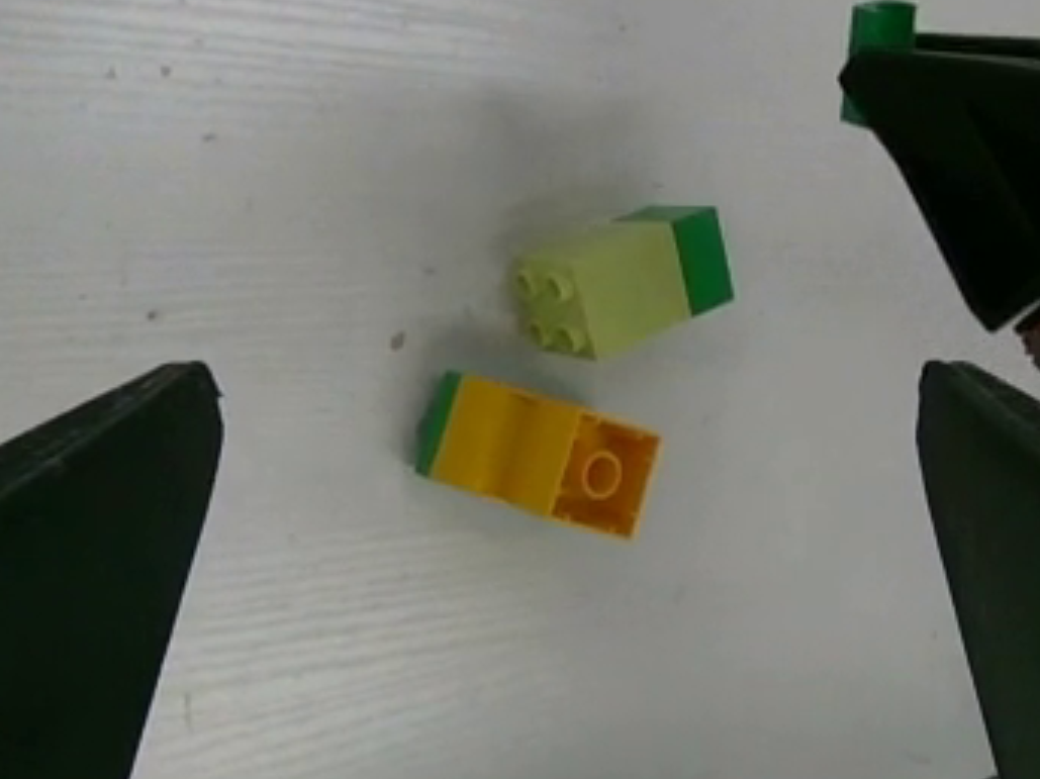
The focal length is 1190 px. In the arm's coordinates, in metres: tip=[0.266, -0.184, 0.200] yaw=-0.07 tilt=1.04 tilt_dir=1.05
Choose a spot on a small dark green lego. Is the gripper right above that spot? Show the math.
Small dark green lego: pixel (883, 22)
Going straight down, the gripper lands at: (141, 326)
Offset right in the image ≈ 0.160 m
Offset up in the image ≈ 0.078 m
Image right, in the arm's axes = (cos(yaw), sin(yaw)) = (cos(-0.07), sin(-0.07)) = (0.998, -0.070)
Image up, in the arm's axes = (-sin(yaw), cos(yaw)) = (0.070, 0.998)
Move = offset right × image right + offset up × image up = 0.160 × (0.998, -0.070) + 0.078 × (0.070, 0.998) = (0.165, 0.067) m
New position = tip + move = (0.266, -0.184) + (0.165, 0.067) = (0.431, -0.117) m
Distance to move = √(0.165² + 0.067²) = 0.178 m
Lined up (within 0.02 m)? 0.178 ≥ 0.02, so no
